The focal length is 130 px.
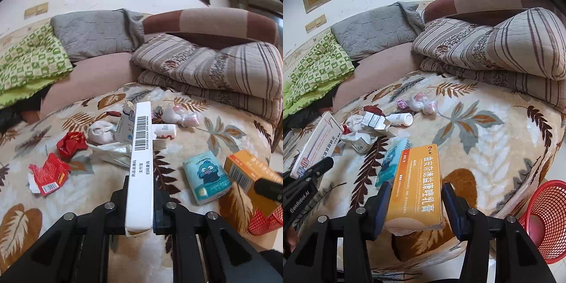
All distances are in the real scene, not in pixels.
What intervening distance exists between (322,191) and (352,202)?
3.84 inches

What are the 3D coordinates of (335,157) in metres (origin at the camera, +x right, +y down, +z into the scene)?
(-0.226, 0.038, 0.285)

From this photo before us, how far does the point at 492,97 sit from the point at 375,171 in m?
0.34

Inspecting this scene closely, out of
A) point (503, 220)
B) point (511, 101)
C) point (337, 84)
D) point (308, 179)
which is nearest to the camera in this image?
point (503, 220)

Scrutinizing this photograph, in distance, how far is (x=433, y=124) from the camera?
0.946 feet

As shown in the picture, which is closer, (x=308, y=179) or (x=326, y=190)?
(x=308, y=179)

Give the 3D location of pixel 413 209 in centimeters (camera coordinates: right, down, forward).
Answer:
(-0.8, 5.2, 9.3)

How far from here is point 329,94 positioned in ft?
1.86

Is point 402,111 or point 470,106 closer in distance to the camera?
point 470,106

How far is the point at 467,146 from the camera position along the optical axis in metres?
0.22

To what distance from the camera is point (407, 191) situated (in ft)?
0.36

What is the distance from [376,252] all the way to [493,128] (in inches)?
11.35

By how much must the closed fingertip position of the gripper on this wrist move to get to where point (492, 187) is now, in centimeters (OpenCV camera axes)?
(10.8, 2.0, 4.3)

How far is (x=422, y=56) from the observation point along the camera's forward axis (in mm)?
684

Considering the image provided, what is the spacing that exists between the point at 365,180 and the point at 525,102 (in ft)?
1.35

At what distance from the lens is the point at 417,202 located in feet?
0.32

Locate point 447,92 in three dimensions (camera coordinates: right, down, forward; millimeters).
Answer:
(73, -153, 391)

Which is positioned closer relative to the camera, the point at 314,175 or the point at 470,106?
the point at 314,175

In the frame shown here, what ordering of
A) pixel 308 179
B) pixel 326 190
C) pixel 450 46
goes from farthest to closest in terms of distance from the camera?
pixel 450 46 > pixel 326 190 > pixel 308 179

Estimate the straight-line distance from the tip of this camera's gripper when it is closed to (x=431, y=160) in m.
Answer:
0.03

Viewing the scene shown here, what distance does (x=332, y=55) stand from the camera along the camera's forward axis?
518 millimetres

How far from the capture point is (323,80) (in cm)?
50.5

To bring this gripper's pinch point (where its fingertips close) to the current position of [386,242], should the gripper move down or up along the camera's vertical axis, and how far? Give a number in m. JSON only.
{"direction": "down", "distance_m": 0.092}

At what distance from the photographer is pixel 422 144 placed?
24.6cm

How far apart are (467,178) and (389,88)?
557mm

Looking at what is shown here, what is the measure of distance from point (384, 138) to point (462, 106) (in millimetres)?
202

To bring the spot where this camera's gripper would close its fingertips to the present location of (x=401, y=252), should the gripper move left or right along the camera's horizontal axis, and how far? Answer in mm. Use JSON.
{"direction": "left", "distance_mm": 22}
